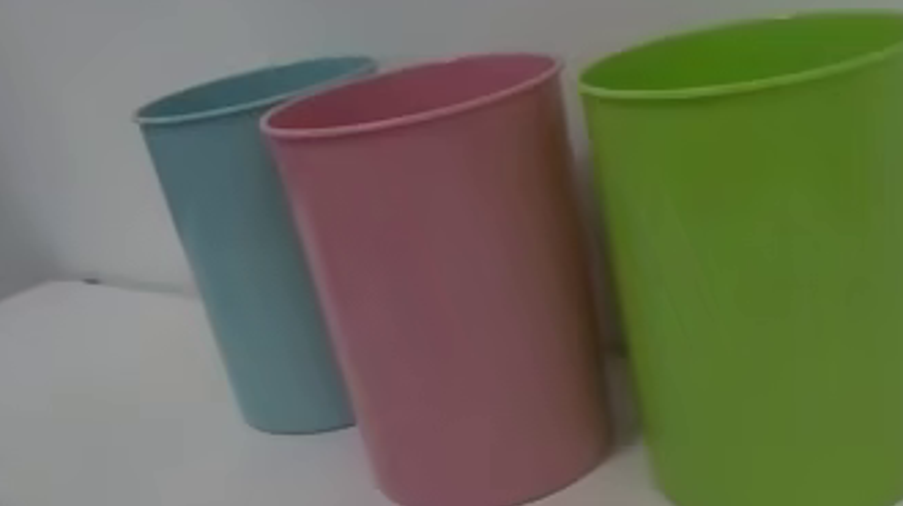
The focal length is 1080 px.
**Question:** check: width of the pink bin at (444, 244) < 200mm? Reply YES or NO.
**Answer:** YES

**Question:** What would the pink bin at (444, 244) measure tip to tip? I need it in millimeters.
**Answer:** 265mm

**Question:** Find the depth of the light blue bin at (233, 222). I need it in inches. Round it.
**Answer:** 26in

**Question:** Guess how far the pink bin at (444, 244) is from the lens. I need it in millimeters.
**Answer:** 517mm

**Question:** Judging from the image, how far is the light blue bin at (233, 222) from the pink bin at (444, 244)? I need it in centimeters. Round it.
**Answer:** 19cm

